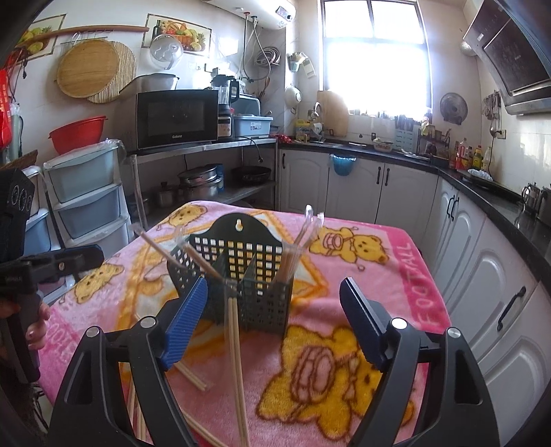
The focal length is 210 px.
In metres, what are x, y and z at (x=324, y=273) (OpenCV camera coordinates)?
(0.108, 0.100, 0.430)

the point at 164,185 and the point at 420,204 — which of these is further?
the point at 420,204

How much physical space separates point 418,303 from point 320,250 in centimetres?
26.9

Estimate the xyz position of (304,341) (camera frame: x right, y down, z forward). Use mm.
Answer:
(47, 173, 280)

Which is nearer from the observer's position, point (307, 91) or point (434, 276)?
point (434, 276)

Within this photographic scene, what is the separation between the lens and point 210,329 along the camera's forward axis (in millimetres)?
295

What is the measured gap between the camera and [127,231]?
2.651ft

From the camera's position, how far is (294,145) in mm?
1579

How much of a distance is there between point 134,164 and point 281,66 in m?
1.646

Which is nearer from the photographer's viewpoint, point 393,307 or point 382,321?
point 382,321

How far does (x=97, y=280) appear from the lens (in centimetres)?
36.1

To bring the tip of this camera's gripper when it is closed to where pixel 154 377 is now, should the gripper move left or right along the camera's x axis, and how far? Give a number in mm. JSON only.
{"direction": "left", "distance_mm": 39}

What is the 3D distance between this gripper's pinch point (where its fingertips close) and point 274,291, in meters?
0.132

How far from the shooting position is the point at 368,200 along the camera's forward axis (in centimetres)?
144.3

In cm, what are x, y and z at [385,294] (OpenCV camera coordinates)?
(22.2, 13.5, 36.2)

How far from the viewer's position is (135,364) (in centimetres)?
4.8

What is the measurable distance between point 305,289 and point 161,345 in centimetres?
34.5

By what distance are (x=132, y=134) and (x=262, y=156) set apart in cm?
116.9

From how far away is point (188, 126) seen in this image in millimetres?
832

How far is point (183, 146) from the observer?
904 mm

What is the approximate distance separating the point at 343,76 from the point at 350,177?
1218 mm

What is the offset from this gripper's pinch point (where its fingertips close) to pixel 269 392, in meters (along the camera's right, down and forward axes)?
(-0.006, 0.173, 0.077)

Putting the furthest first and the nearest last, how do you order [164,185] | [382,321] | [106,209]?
[164,185]
[106,209]
[382,321]

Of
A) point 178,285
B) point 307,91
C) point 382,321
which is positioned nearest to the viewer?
point 382,321

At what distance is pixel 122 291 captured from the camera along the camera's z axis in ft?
1.135

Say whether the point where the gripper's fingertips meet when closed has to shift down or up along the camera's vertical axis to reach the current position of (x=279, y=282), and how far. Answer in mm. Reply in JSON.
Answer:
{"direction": "down", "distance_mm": 31}

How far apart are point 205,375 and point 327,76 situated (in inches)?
95.80
